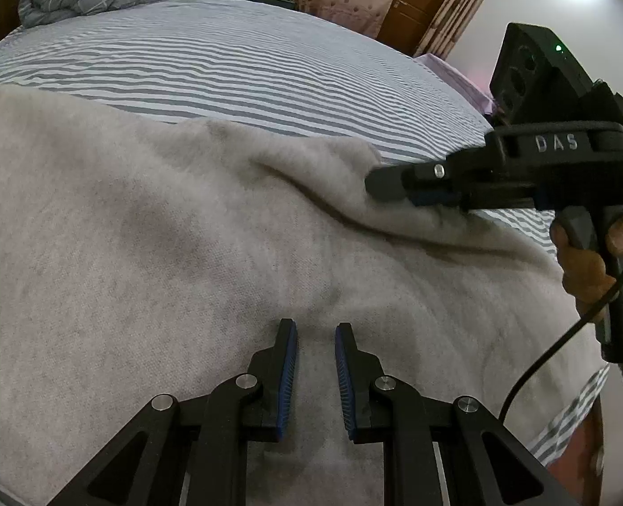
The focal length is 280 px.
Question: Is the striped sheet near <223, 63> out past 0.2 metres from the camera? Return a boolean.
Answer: True

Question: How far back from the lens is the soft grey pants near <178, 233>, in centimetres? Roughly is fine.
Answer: Approx. 11 centimetres

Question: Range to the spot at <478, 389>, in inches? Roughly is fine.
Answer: Approx. 5 inches

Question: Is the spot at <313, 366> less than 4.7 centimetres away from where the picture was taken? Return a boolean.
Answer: False

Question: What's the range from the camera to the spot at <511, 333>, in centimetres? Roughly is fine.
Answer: Approx. 15 centimetres

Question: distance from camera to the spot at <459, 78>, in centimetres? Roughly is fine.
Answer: Approx. 168 centimetres

